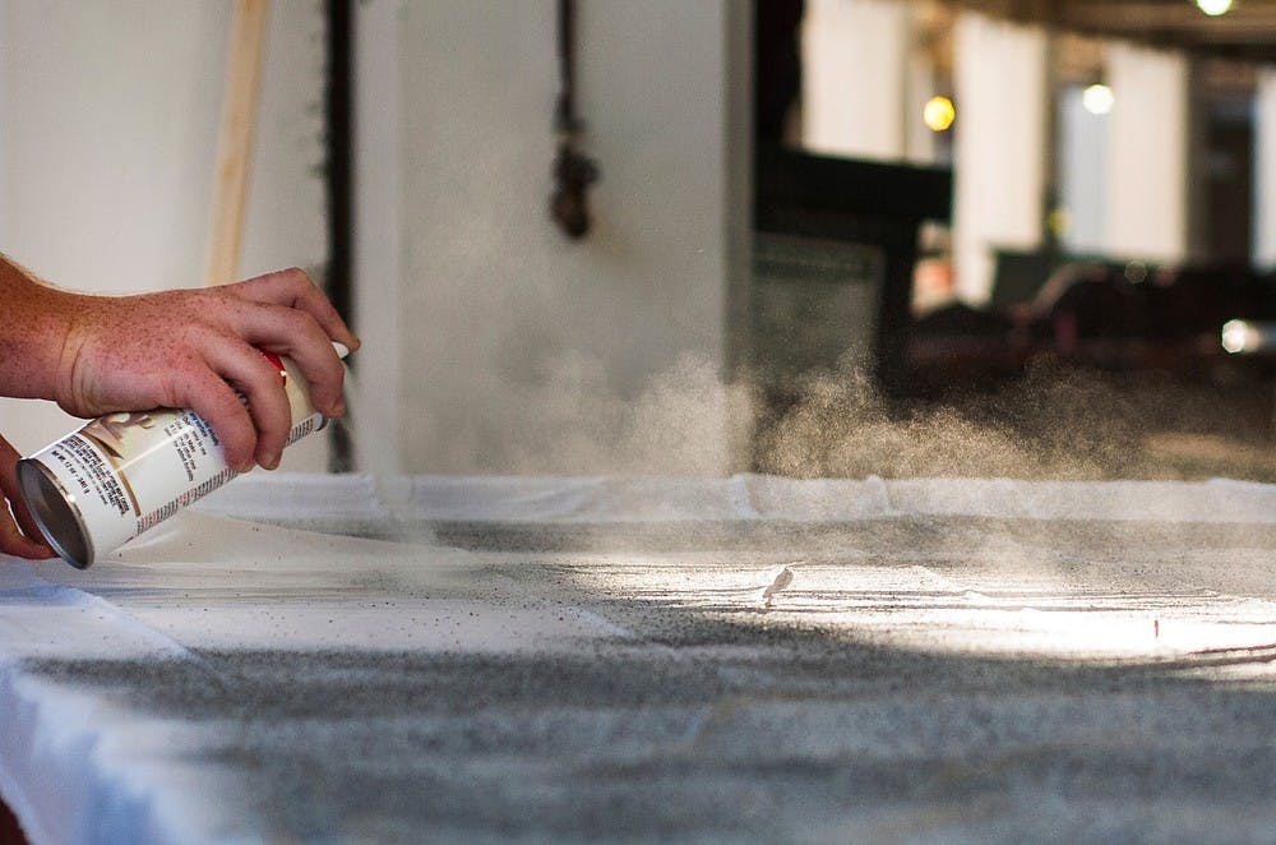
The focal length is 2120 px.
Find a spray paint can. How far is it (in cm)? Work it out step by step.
Pixel: (135, 471)
Opposite edges: (33, 517), (345, 351)
Size in the image = sqrt((345 - 33)**2 + (517 - 351)**2) = 353 px
Actual size ~ 18.5 cm
Depth = focal length * actual size / size in the image = 2120 * 18.5 / 353 = 111.1 cm
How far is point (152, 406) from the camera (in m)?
1.135
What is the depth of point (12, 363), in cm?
117.6
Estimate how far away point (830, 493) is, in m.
1.429
